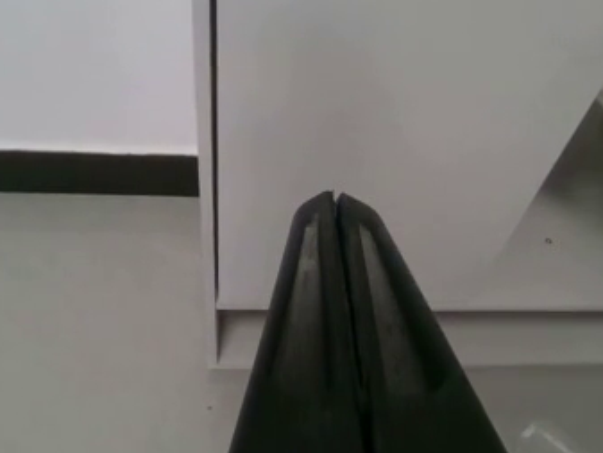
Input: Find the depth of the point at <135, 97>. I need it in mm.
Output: 593 millimetres
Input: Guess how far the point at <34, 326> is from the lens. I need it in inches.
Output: 22.5 inches
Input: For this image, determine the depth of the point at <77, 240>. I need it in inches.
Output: 25.0 inches
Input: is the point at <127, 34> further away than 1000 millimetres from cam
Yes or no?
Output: No
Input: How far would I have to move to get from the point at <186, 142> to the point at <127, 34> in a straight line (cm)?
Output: 13.5 centimetres
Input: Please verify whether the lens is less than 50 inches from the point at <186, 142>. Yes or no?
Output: Yes
